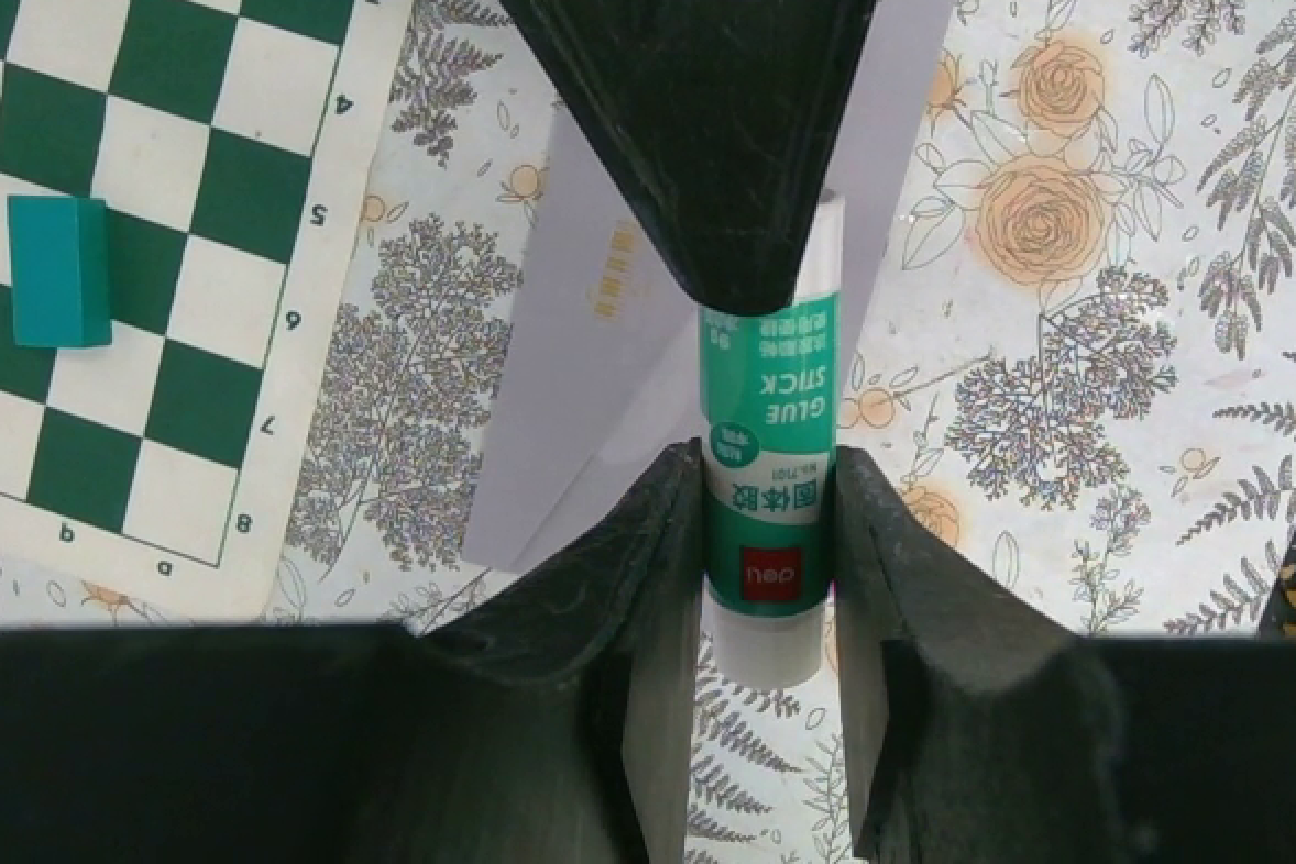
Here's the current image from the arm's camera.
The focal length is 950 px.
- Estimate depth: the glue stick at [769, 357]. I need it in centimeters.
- approx. 12.1 centimeters
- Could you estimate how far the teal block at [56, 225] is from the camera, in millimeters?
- approx. 305 millimeters
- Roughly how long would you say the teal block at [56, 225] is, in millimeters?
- approx. 48 millimeters
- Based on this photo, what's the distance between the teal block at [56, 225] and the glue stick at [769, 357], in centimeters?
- approx. 30.2 centimeters
